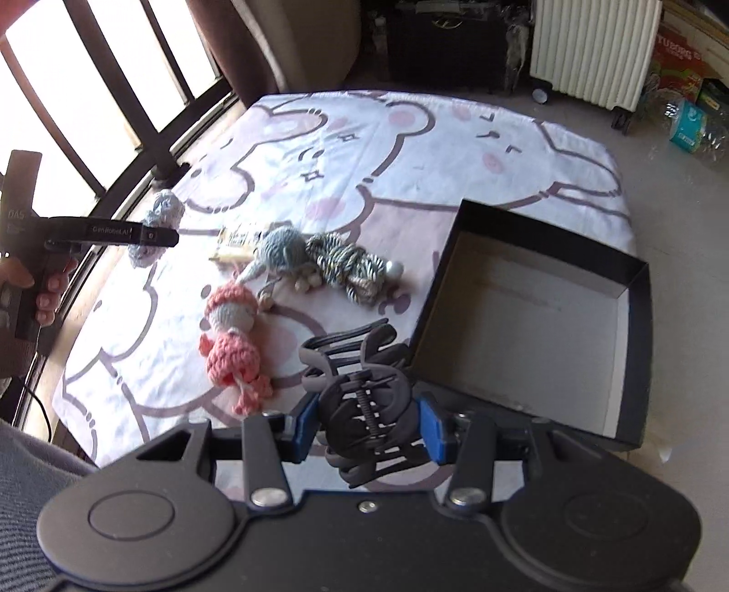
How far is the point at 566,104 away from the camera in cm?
76.1

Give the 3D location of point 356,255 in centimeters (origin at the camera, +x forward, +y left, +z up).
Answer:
(32.1, 1.5, 5.8)

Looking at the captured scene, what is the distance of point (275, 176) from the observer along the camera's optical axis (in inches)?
17.71

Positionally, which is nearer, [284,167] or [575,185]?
[575,185]

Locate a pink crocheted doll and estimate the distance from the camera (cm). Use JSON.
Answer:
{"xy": [233, 337], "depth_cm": 29.0}

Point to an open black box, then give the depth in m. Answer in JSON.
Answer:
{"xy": [634, 319], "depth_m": 0.249}

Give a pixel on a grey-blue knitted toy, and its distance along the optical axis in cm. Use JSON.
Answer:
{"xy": [283, 248], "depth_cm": 31.8}

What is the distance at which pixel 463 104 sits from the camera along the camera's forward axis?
1.557 ft

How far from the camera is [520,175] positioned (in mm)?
395

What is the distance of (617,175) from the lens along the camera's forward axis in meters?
0.39

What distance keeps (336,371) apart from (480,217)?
0.753 ft

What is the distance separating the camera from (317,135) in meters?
0.49

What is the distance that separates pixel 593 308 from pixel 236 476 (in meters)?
0.39

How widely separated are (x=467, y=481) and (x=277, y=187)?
0.46 m

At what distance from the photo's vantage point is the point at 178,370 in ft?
1.08

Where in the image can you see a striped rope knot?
[351,267]

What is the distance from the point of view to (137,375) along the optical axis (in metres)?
0.33

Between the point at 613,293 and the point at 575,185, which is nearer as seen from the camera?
the point at 613,293

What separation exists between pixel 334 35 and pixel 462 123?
0.57 metres

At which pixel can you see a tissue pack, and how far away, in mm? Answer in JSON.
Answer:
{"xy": [233, 244], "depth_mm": 361}

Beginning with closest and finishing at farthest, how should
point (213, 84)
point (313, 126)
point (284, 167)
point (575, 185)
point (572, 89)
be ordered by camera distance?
1. point (575, 185)
2. point (284, 167)
3. point (313, 126)
4. point (213, 84)
5. point (572, 89)

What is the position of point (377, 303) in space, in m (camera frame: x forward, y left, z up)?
(0.331, -0.005, 0.012)
